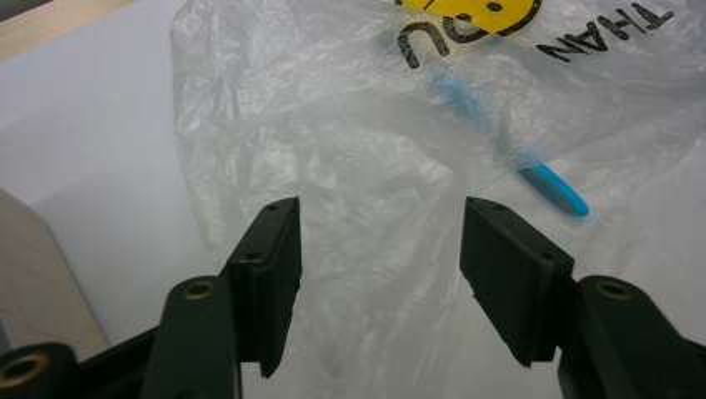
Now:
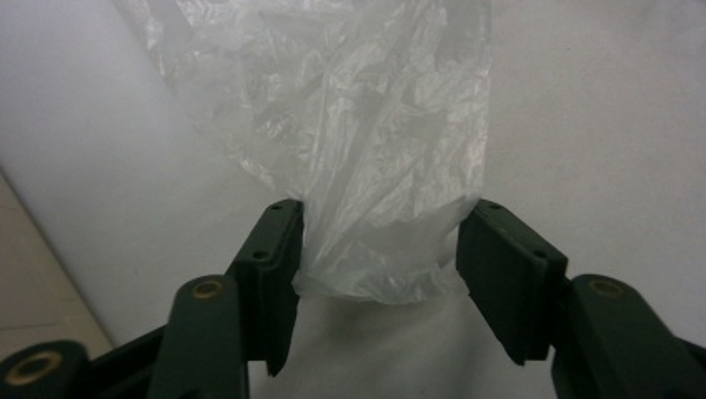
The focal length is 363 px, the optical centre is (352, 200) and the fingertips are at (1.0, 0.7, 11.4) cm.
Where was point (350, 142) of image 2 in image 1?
[399, 363]
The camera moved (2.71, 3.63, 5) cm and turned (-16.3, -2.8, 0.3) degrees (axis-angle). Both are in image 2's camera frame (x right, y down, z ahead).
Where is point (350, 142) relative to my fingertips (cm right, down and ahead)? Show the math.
In image 1: (399, 363)
Lens distortion: small
With the camera's turn undone = (399, 363) rotated by (16.3, 2.8, -0.3) degrees = (413, 251)
Parallax in y = 251 - 142 = 109 px
Pixels from centre = 251 - 200 = 51 px
Depth = (focal length * move down - pixels from centre * move ahead) / parallax = (363 * 3.63 - 51 * 5) / 109 = (1317.69 - 255) / 109 = 1062.69 / 109 = 9.7 cm
Right of the camera = (x - centre x) * depth / focal length = (350 - 352) * 9.7 / 363 = -0.1 cm
Down from the camera = (y - centre y) * depth / focal length = (142 - 200) * 9.7 / 363 = -1.5 cm
Offset = (right, down, depth) - fingertips = (-0.1, -1.5, 9.7) - (1.0, 0.7, 11.4) = (-1.1, -2.2, -1.7) cm
Is that point where the fingertips would close? no
